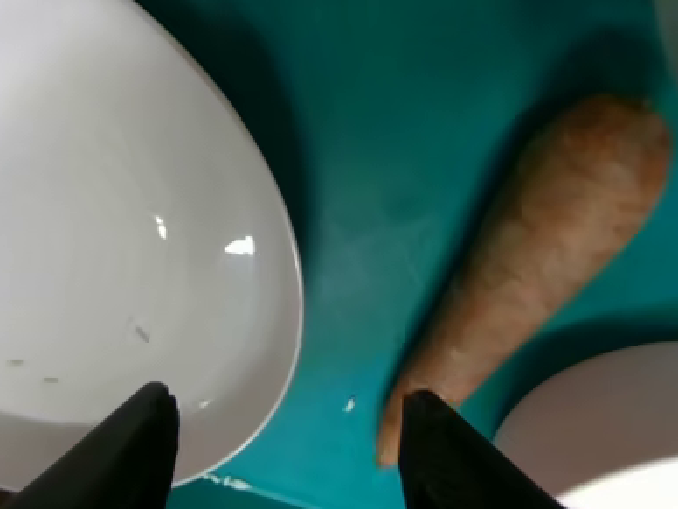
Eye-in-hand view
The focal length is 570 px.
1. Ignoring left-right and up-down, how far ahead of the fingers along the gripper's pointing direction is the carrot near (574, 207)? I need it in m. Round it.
0.04 meters.
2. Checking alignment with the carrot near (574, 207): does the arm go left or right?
Right.
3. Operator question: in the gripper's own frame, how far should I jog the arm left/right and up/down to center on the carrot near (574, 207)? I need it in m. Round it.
Right by 0.06 meters, up by 0.02 meters.
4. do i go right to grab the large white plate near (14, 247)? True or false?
False.
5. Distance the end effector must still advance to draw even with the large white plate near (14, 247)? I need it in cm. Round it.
8 centimeters.
